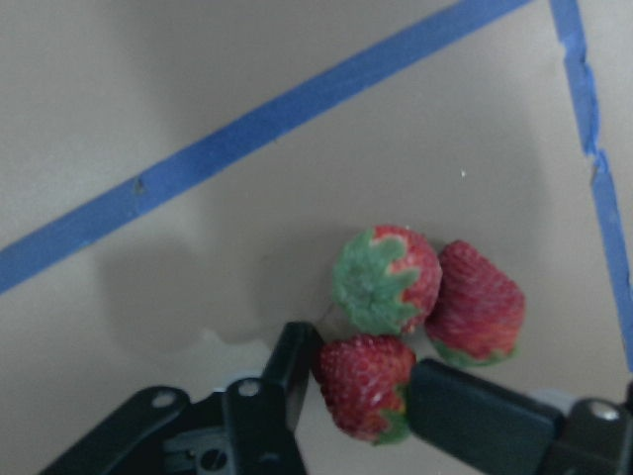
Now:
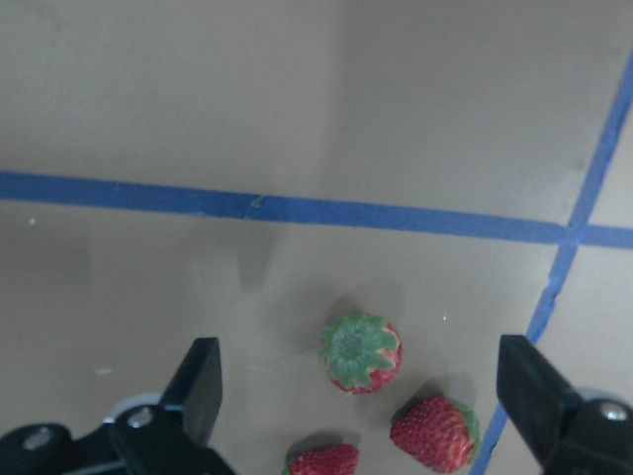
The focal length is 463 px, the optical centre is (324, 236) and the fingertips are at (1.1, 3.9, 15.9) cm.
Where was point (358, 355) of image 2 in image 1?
[374, 294]
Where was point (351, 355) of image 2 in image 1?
[369, 300]
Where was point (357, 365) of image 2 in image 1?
[383, 305]
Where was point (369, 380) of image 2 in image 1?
[409, 306]
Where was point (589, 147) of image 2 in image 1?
out of view
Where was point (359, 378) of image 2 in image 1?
[398, 314]
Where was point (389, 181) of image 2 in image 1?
[273, 57]
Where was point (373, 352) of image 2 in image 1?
[384, 278]
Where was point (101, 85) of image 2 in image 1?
out of view
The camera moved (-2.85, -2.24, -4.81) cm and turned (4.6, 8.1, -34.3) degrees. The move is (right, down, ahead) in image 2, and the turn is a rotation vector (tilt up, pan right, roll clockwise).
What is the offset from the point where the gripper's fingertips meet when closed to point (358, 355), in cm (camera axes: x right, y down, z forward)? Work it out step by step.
Same point in image 1: (374, 294)
Lens distortion: small
Corrected for the turn = (374, 294) rotated by (-4.6, -8.1, 34.3) degrees = (260, 329)
Disparity in x = 260 - 358 = -98 px
Pixels from centre = 260 - 324 = -64 px
Depth = (focal length × move right - pixels from centre × move ahead) / disparity = (463 × (-2.85) - (-64) × (-4.81)) / (-98) = (-1319.55 - 307.84) / (-98) = -1627.39 / (-98) = 16.6 cm
Right of the camera = (x - centre x) × depth / focal length = (358 - 324) × 16.6 / 463 = 1.2 cm
Down from the camera = (y - centre y) × depth / focal length = (355 - 236) × 16.6 / 463 = 4.3 cm
Offset = (right, down, depth) - fingertips = (1.2, 4.3, 16.6) - (1.1, 3.9, 15.9) = (0.1, 0.4, 0.7) cm
Would closing now pinch that exact spot? maybe
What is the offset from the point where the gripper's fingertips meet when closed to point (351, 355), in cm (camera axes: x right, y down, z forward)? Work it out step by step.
Same point in image 1: (369, 300)
Lens distortion: small
Corrected for the turn = (369, 300) rotated by (-4.6, -8.1, 34.3) degrees = (252, 332)
Disparity in x = 252 - 351 = -99 px
Pixels from centre = 252 - 324 = -72 px
Depth = (focal length × move right - pixels from centre × move ahead) / disparity = (463 × (-2.85) - (-72) × (-4.81)) / (-99) = (-1319.55 - 346.32) / (-99) = -1665.87 / (-99) = 16.8 cm
Right of the camera = (x - centre x) × depth / focal length = (351 - 324) × 16.8 / 463 = 1.0 cm
Down from the camera = (y - centre y) × depth / focal length = (355 - 236) × 16.8 / 463 = 4.3 cm
Offset = (right, down, depth) - fingertips = (1.0, 4.3, 16.8) - (1.1, 3.9, 15.9) = (-0.1, 0.4, 0.9) cm
Would closing now pinch that exact spot? maybe
